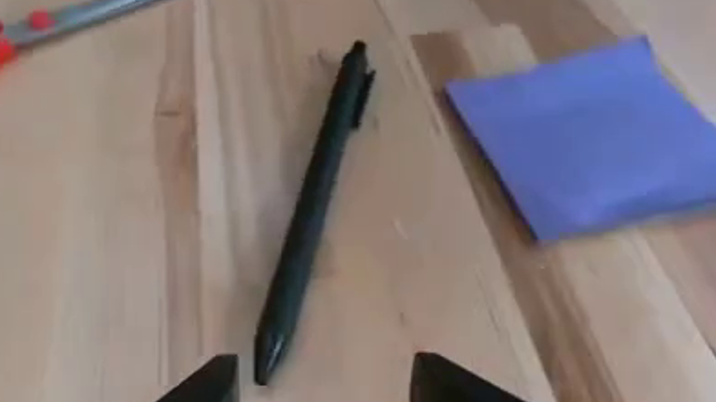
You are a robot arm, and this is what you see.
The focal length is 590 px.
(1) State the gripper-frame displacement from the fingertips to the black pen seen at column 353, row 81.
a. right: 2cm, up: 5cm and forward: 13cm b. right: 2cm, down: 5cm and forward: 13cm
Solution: a
